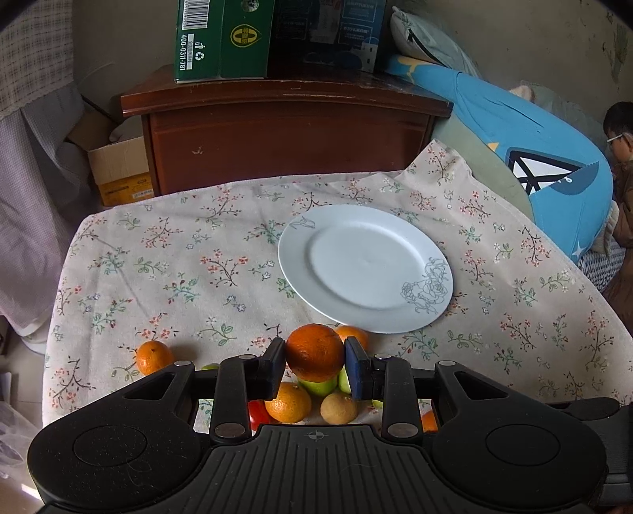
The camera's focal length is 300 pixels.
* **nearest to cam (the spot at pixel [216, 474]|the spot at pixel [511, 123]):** The spot at pixel [216, 474]
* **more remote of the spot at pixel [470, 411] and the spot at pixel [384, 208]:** The spot at pixel [384, 208]
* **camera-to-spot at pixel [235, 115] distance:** 33.5 centimeters
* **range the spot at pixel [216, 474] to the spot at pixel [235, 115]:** 38.9 centimeters
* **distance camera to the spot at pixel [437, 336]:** 28.5 centimeters
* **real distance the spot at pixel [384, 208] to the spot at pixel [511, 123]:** 23.5 centimeters
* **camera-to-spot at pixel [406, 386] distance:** 8.2 centimeters
